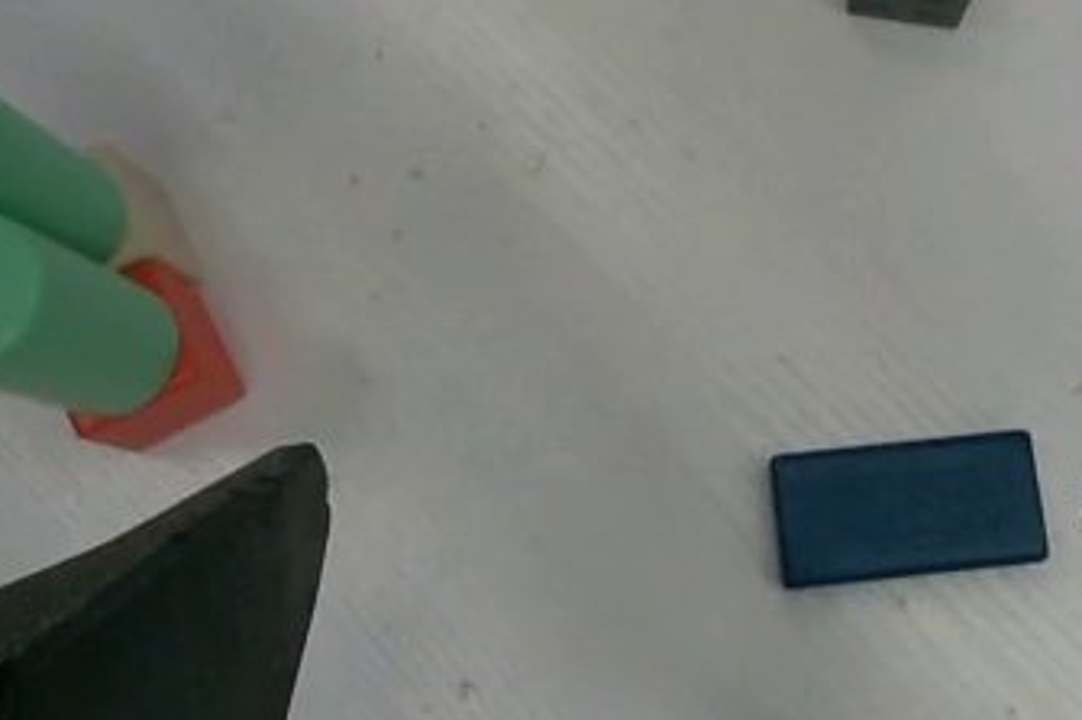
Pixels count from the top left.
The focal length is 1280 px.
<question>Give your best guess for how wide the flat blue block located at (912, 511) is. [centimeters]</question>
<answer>2.8 centimeters</answer>
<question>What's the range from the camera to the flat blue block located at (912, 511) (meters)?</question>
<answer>0.281 meters</answer>
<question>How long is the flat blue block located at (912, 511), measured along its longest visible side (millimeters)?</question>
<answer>59 millimeters</answer>
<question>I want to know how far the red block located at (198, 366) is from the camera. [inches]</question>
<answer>10.8 inches</answer>
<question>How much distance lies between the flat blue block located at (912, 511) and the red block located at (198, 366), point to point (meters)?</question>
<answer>0.159 meters</answer>
